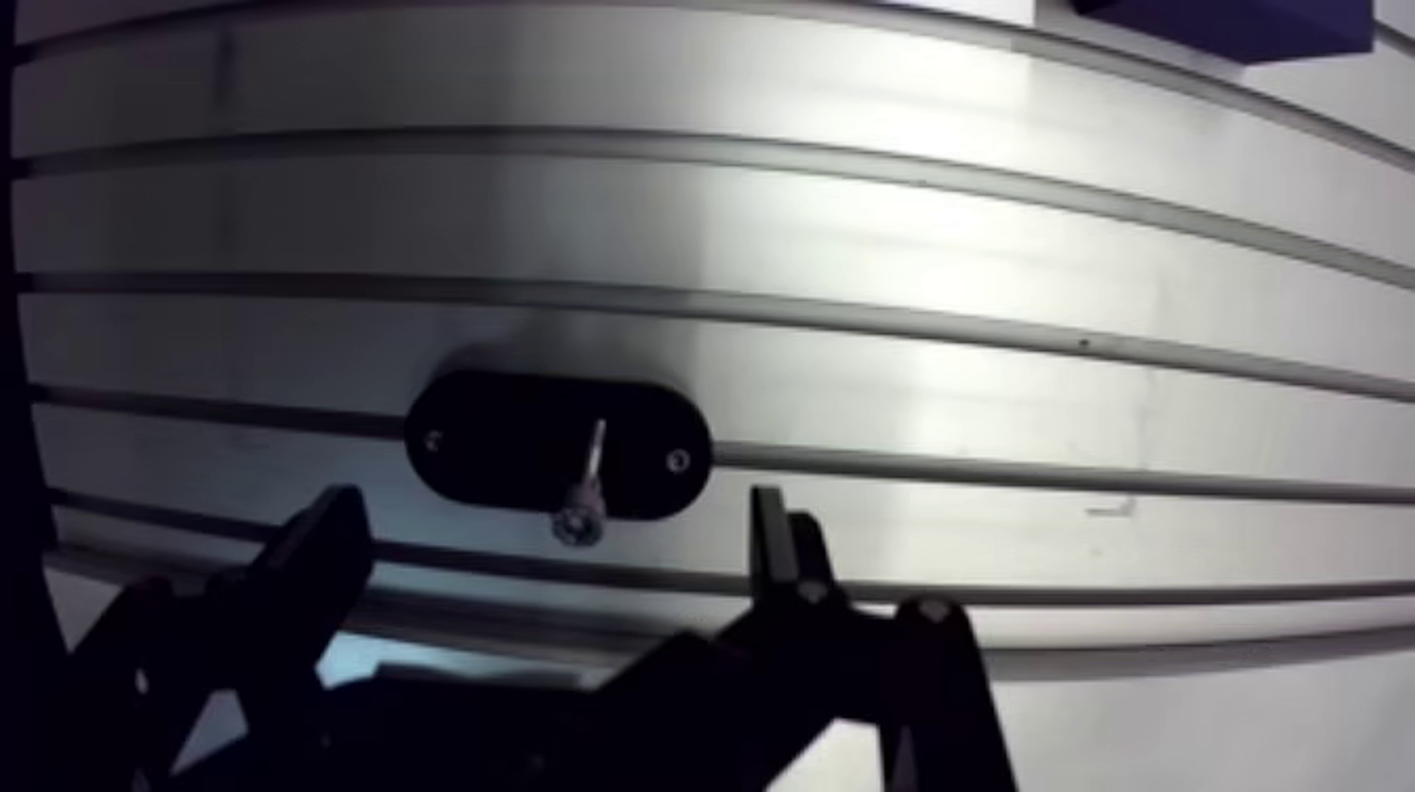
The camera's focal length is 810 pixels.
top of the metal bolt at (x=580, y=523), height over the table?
5.4 centimeters

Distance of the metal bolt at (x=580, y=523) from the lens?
22.6 centimeters

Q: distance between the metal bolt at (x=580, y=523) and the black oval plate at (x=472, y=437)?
5.8 centimeters

